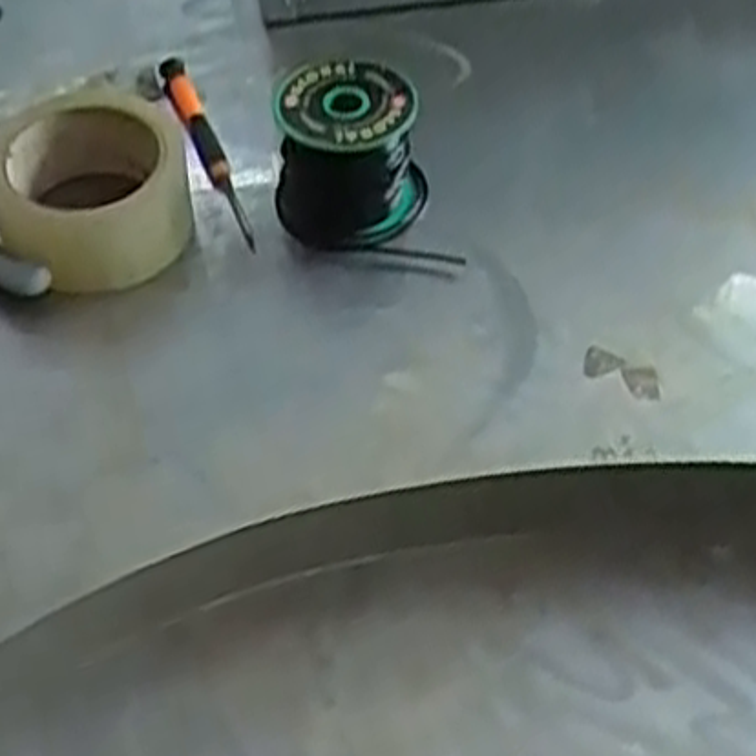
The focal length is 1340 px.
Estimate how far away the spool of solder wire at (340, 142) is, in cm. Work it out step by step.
Edge pixels: (349, 59), (349, 250)
Real size ≈ 9.9 cm
Apparent size = 250 − 59 = 191 px
Depth = focal length × real size ÷ apparent size = 1340 × 9.9 ÷ 191 = 69.5 cm
